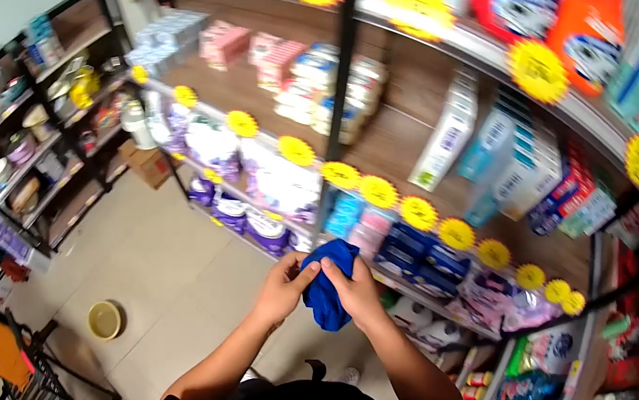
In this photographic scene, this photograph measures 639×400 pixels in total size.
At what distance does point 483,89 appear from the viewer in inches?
22.51

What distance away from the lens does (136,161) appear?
66.80 inches

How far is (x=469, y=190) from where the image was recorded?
0.744 meters

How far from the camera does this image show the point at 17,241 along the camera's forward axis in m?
1.100

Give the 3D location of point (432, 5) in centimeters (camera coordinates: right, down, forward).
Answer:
(16.0, -24.7, 30.2)

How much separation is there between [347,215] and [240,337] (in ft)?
2.148

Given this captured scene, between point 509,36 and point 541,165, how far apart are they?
34.8 cm

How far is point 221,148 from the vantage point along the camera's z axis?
1052 millimetres

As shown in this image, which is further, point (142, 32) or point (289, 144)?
point (142, 32)

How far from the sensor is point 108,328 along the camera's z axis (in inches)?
50.37

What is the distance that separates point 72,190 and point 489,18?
229.7 cm

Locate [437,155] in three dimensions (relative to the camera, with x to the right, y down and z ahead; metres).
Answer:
(0.254, -0.087, 0.581)

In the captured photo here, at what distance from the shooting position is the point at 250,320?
0.411 m

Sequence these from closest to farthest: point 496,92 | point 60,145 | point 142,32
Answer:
1. point 496,92
2. point 142,32
3. point 60,145

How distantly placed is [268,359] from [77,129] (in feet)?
5.910

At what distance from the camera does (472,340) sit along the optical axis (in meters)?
1.198

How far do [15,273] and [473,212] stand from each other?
2904 millimetres

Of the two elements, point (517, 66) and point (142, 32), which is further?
point (142, 32)

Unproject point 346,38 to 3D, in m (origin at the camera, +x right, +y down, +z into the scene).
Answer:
(0.049, -0.248, 0.407)

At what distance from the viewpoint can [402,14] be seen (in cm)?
32.4

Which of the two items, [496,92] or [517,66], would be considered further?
[496,92]

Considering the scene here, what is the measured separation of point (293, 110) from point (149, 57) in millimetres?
603

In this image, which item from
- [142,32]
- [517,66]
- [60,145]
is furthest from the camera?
[60,145]
